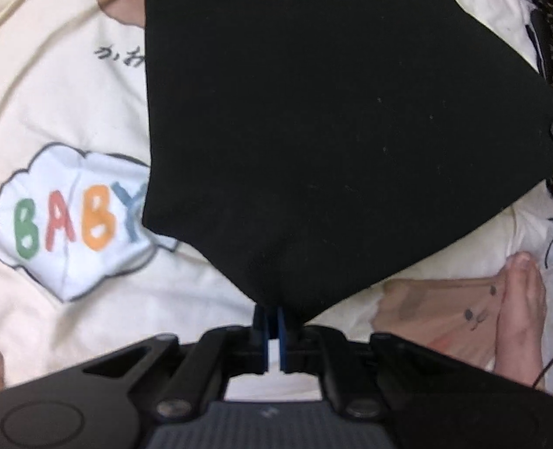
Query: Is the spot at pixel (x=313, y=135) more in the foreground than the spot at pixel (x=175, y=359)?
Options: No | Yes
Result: No
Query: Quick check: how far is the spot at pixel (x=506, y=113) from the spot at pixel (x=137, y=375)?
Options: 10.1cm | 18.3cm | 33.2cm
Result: 33.2cm
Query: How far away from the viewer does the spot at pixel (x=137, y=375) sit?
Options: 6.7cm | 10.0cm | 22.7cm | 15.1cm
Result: 6.7cm
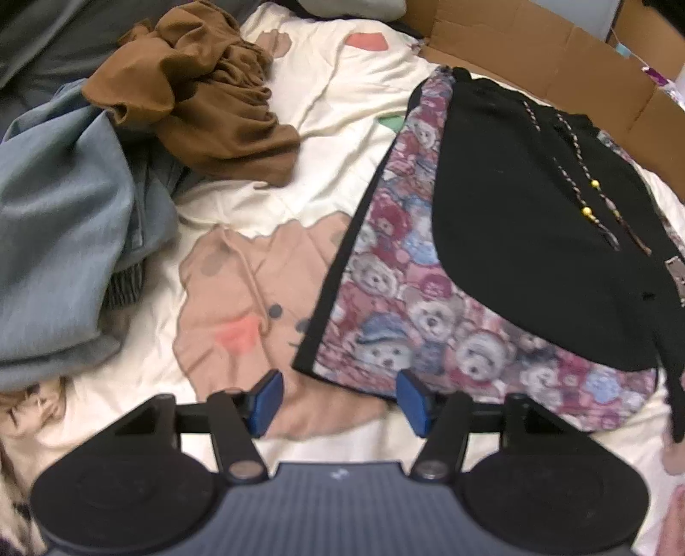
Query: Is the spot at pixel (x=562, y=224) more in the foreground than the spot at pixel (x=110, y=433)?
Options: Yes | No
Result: No
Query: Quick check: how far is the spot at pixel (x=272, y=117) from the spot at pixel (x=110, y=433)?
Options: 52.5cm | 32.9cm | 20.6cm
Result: 32.9cm
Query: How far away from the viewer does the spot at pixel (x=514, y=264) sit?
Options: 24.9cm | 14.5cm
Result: 24.9cm
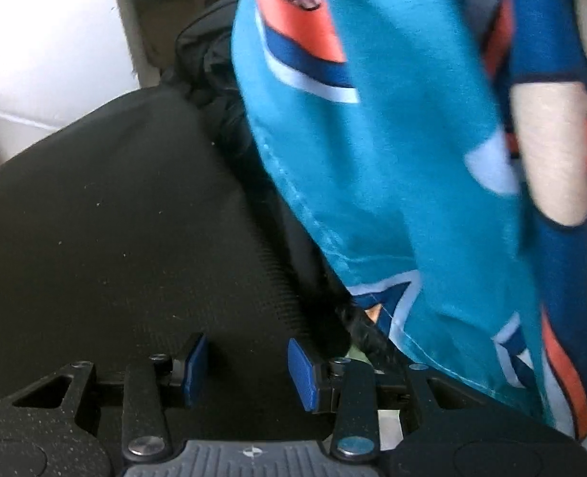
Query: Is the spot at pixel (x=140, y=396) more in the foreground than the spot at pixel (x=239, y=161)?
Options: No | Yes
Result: Yes
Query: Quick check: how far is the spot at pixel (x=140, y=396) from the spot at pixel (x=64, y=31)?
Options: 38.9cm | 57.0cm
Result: 38.9cm
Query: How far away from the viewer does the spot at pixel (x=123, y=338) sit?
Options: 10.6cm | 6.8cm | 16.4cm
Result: 16.4cm
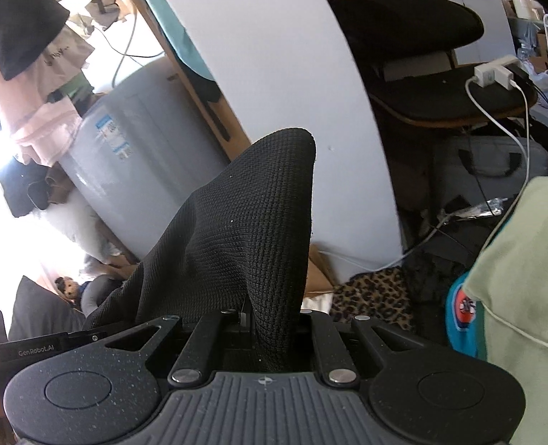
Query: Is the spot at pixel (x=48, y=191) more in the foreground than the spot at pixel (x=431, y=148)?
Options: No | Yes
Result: No
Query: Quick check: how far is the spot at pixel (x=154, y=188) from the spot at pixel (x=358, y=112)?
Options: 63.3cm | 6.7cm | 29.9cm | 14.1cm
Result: 63.3cm
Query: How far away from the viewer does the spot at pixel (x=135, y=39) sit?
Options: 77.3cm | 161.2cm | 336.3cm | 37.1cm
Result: 77.3cm
